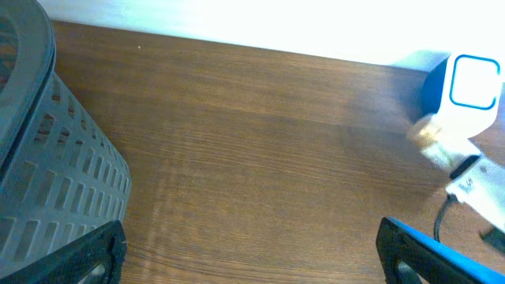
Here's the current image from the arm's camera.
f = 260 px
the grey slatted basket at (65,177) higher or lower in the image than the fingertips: Higher.
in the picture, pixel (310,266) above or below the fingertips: Below.
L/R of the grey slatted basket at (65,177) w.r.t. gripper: Left.
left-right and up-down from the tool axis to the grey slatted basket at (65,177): 0.16 m to the left / 0.05 m down.
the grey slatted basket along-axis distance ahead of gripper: 0.11 m.
